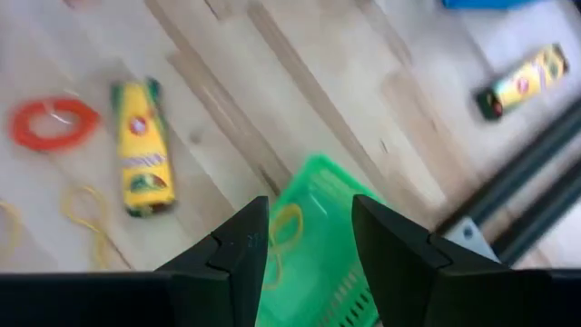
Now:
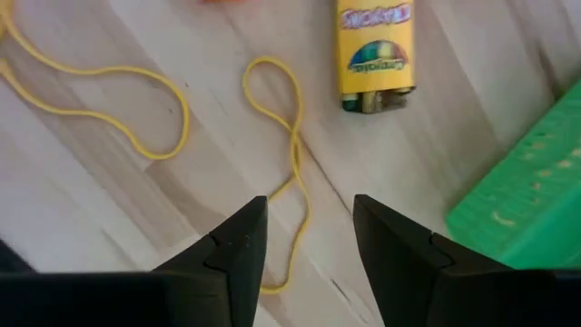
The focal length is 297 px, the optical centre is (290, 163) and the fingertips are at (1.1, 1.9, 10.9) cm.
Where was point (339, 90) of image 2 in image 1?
[124, 204]
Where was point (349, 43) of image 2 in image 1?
[126, 176]
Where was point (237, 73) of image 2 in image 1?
[60, 197]
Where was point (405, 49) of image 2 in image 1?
[163, 179]
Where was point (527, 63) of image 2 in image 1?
[257, 179]
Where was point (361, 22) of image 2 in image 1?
[133, 164]
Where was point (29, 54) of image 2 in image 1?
out of view
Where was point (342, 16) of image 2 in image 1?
[123, 162]
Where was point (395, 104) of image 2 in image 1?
[163, 211]
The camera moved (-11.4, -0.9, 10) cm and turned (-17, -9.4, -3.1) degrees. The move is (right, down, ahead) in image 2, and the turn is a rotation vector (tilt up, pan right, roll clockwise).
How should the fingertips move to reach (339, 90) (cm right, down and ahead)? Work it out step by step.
Same point in image 1: (124, 204)
Lens distortion: small
Without the rotation = (124, 204) rotated by (17, 9.4, 3.1) degrees = (183, 108)
Disparity in x = 183 − 339 = -156 px
Pixels from centre = 183 − 290 = -107 px
Depth = (focal length × move right − pixels from centre × move ahead) ÷ disparity = (297 × (-11.4) − (-107) × 10) ÷ (-156) = (-3385.8 − (-1070)) ÷ (-156) = -2315.8 ÷ (-156) = 14.8 cm
Right of the camera = (x − centre x) × depth ÷ focal length = (339 − 290) × 14.8 ÷ 297 = 2.4 cm
Down from the camera = (y − centre y) × depth ÷ focal length = (90 − 163) × 14.8 ÷ 297 = -3.6 cm
From the fingertips = (right, down, depth) − fingertips = (2.4, -3.6, 14.8) − (1.1, 1.9, 10.9) = (1.3, -5.5, 3.9) cm
Between the fingers? no
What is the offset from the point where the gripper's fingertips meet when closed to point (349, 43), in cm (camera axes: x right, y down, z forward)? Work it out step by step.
Same point in image 1: (126, 176)
Lens distortion: small
Without the rotation = (126, 176) rotated by (17, 9.4, 3.1) degrees = (183, 81)
Disparity in x = 183 − 349 = -166 px
Pixels from centre = 183 − 290 = -107 px
Depth = (focal length × move right − pixels from centre × move ahead) ÷ disparity = (297 × (-11.4) − (-107) × 10) ÷ (-166) = (-3385.8 − (-1070)) ÷ (-166) = -2315.8 ÷ (-166) = 14.0 cm
Right of the camera = (x − centre x) × depth ÷ focal length = (349 − 290) × 14.0 ÷ 297 = 2.8 cm
Down from the camera = (y − centre y) × depth ÷ focal length = (43 − 163) × 14.0 ÷ 297 = -5.7 cm
From the fingertips = (right, down, depth) − fingertips = (2.8, -5.7, 14.0) − (1.1, 1.9, 10.9) = (1.7, -7.6, 3.1) cm
Between the fingers? no
